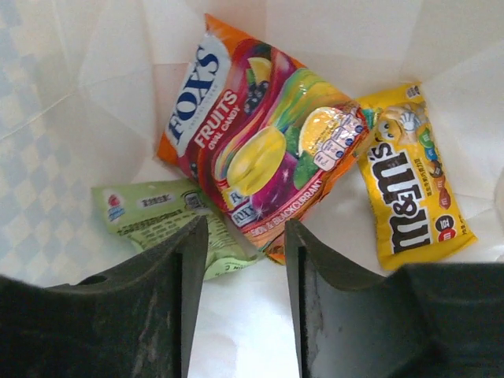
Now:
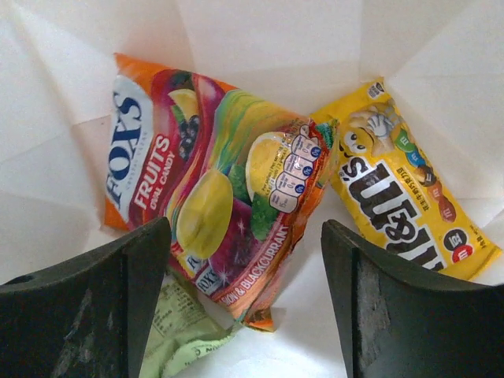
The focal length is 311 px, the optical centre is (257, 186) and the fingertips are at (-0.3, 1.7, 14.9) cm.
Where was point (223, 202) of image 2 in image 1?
[276, 153]
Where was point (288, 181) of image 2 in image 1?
[332, 146]
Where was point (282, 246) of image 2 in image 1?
[313, 196]
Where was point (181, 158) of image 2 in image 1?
[245, 113]
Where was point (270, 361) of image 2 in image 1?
[277, 286]
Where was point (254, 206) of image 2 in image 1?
[300, 161]
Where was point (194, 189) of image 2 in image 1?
[252, 139]
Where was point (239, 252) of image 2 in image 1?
[278, 194]
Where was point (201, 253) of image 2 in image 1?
[245, 191]
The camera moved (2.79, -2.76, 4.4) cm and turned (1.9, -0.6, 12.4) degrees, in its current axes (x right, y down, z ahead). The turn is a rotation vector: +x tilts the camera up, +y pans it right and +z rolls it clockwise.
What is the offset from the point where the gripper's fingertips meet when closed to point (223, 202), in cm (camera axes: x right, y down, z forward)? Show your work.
Same point in image 1: (276, 153)
Lens distortion: small
Corrected for the turn = (276, 153) rotated by (-1.9, 0.6, -12.4) degrees = (273, 160)
Disparity in x = 273 - 223 = 50 px
Pixels from centre = 273 - 257 = 16 px
Depth = (focal length * move right - pixels from centre * move ahead) / disparity = (311 * 2.79 - 16 * 4.4) / 50 = (867.69 - 70.4) / 50 = 797.29 / 50 = 15.9 cm
Right of the camera = (x - centre x) * depth / focal length = (223 - 257) * 15.9 / 311 = -1.7 cm
Down from the camera = (y - centre y) * depth / focal length = (202 - 186) * 15.9 / 311 = 0.8 cm
Offset = (right, down, depth) - fingertips = (-1.7, 0.8, 15.9) - (-0.3, 1.7, 14.9) = (-1.4, -0.9, 1.0) cm
If I closed now, would that point be between the fingertips? maybe
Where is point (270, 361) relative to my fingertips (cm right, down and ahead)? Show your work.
Same point in image 1: (277, 286)
Lens distortion: small
Corrected for the turn = (277, 286) rotated by (-1.9, 0.6, -12.4) degrees = (303, 290)
Disparity in y = 290 - 361 = -71 px
Pixels from centre = 290 - 186 = 104 px
Depth = (focal length * move down - pixels from centre * move ahead) / disparity = (311 * (-2.76) - 104 * 4.4) / (-71) = (-858.36 - 457.6) / (-71) = -1315.96 / (-71) = 18.5 cm
Right of the camera = (x - centre x) * depth / focal length = (270 - 257) * 18.5 / 311 = 0.8 cm
Down from the camera = (y - centre y) * depth / focal length = (361 - 186) * 18.5 / 311 = 10.4 cm
Offset = (right, down, depth) - fingertips = (0.8, 10.4, 18.5) - (-0.3, 1.7, 14.9) = (1.1, 8.7, 3.6) cm
If I closed now, would that point be between the fingertips? no
